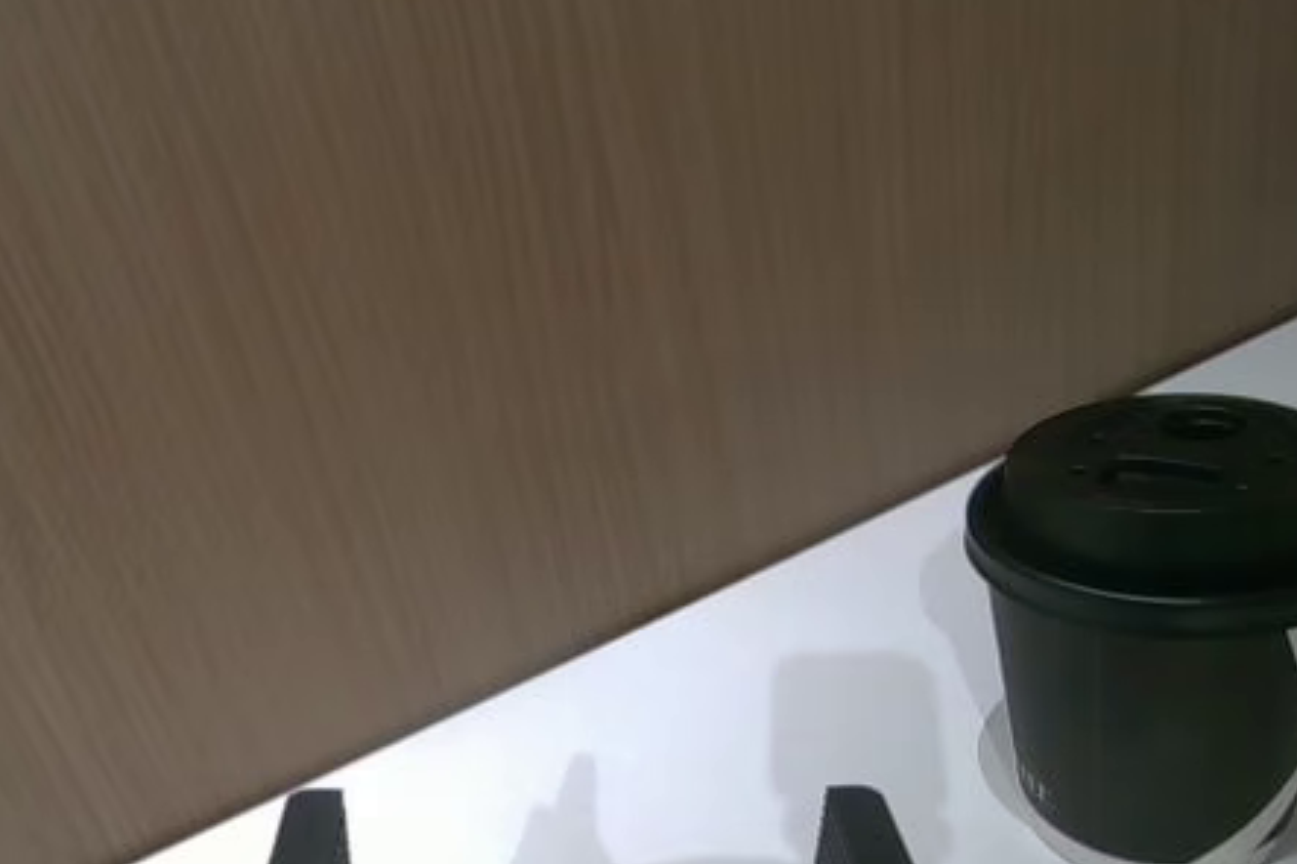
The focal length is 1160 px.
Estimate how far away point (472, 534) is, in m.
0.38
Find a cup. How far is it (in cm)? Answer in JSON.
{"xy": [1187, 648], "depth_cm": 23.3}
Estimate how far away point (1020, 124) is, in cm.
43.7
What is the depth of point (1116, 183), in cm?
47.7
